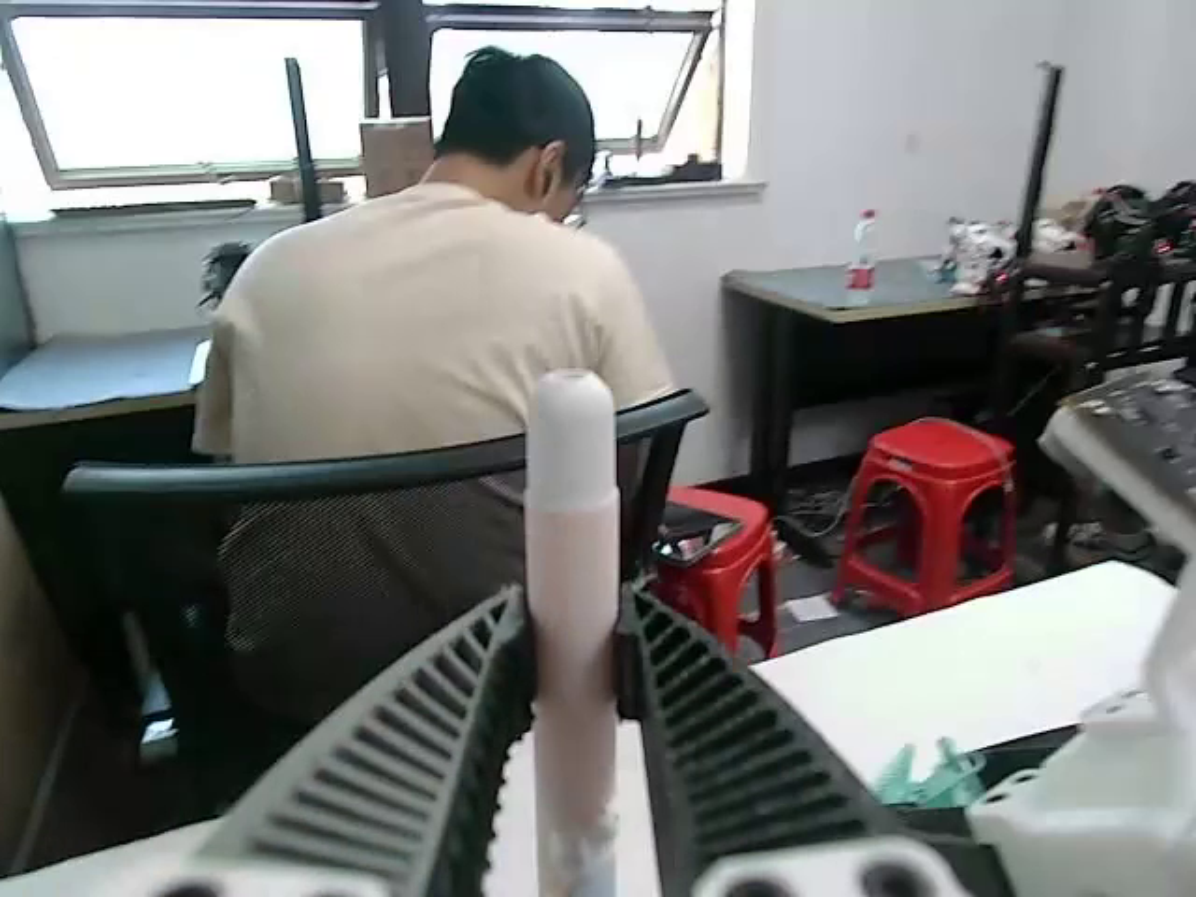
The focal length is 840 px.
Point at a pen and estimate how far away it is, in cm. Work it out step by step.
Location: (570, 468)
Opposite edges: (535, 632), (612, 632)
Size in the image = 612 - 535 = 77 px
Real size ~ 1.1 cm
Depth = focal length * real size / size in the image = 840 * 1.1 / 77 = 12.0 cm
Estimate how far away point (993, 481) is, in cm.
199.0
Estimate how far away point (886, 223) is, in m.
2.621
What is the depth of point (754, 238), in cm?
250.2
